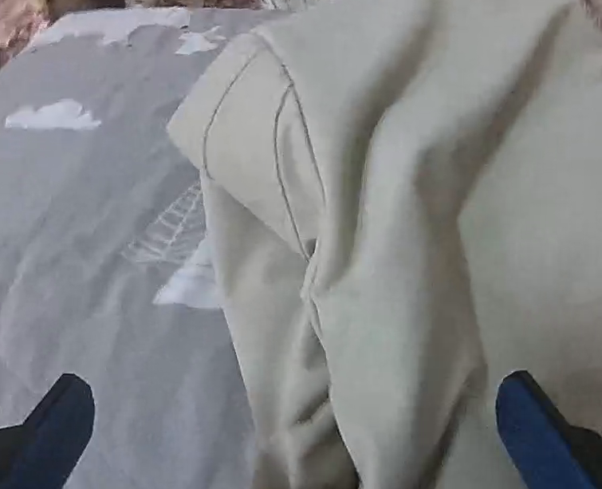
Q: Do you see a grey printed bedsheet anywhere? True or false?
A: true
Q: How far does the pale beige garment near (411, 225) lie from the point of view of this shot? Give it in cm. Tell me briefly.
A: 14.1cm or so.
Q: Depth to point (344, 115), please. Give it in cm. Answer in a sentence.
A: I'd say 16.0cm.
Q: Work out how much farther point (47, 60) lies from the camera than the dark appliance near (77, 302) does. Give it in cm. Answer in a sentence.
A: I can't spot any dark appliance.
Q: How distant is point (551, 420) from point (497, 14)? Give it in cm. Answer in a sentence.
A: My estimate is 18.5cm.
